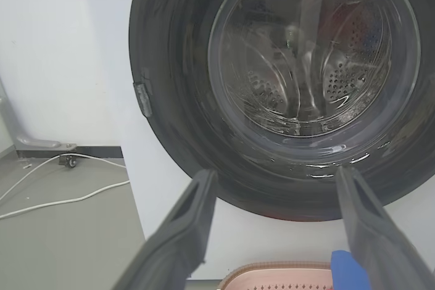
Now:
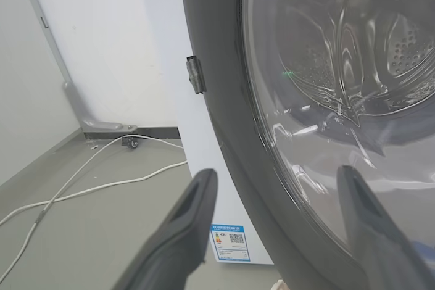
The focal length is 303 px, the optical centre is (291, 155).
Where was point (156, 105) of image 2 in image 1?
[99, 123]
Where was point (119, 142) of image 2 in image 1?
[56, 160]
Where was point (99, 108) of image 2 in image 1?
[35, 125]
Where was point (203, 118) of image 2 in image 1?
[149, 139]
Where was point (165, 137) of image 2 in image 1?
[106, 156]
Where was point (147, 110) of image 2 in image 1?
[88, 128]
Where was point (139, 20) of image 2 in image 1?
[85, 38]
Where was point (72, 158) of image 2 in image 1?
[2, 178]
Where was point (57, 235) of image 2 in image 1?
out of view
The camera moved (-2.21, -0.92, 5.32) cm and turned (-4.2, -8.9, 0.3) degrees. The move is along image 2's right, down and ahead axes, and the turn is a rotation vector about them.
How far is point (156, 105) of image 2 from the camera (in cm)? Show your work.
In image 1: (99, 123)
Lens distortion: small
Without the rotation = (99, 123) rotated by (4.2, 8.9, -0.3) degrees = (158, 105)
Shift in x = 158 − 156 = 2 px, too small to triangulate
Depth by eye ≈ 111.4 cm
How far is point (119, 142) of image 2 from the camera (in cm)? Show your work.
In image 1: (56, 160)
Lens distortion: too large to triangulate
Depth by eye ≈ 118.7 cm
